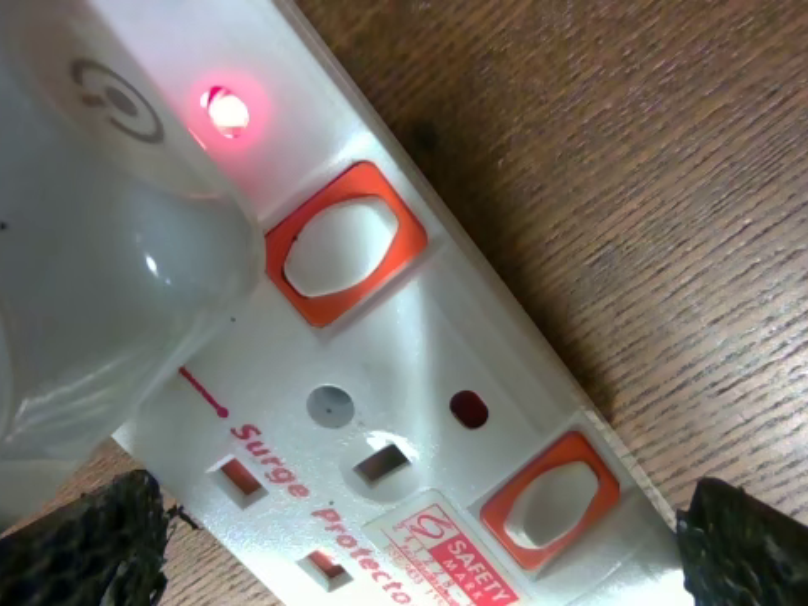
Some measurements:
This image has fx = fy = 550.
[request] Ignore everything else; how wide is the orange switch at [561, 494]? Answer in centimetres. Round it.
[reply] About 2 cm across.
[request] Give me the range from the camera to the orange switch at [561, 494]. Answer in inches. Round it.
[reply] I'd estimate 4 in.
